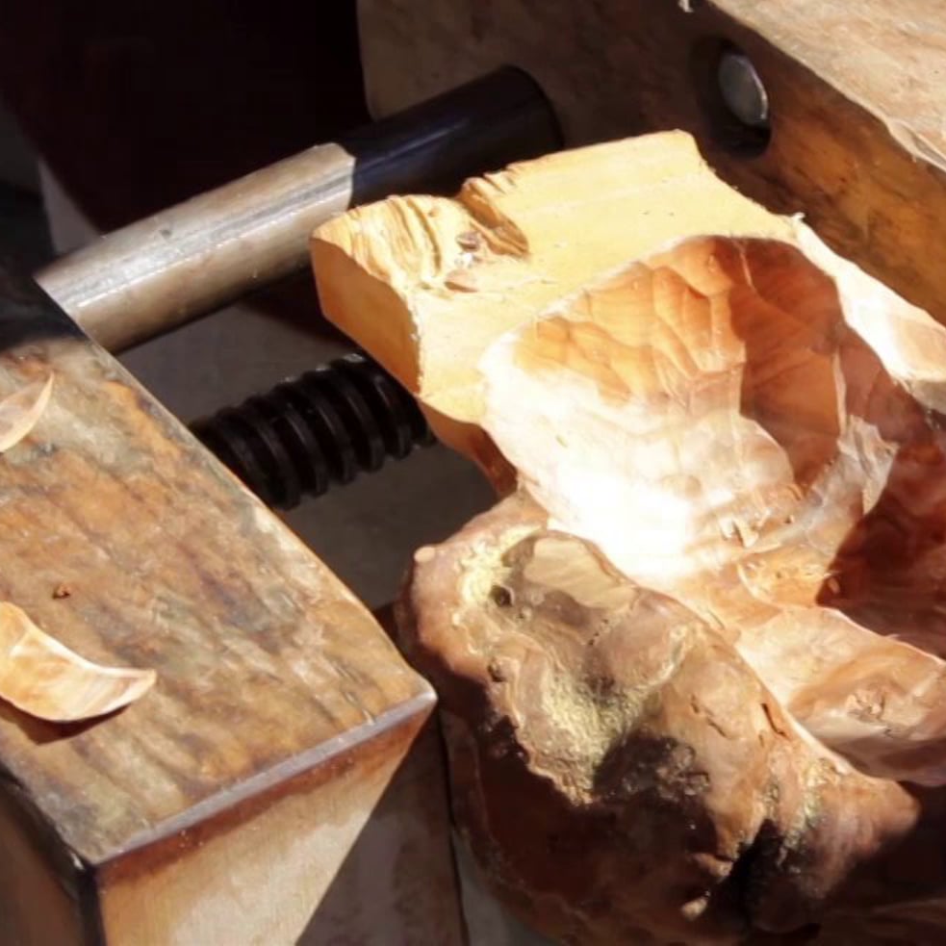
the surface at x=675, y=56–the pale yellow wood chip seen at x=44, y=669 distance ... 234 millimeters
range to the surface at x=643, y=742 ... 550 millimeters
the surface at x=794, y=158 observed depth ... 714 millimeters
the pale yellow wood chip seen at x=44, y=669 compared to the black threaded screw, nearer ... the pale yellow wood chip
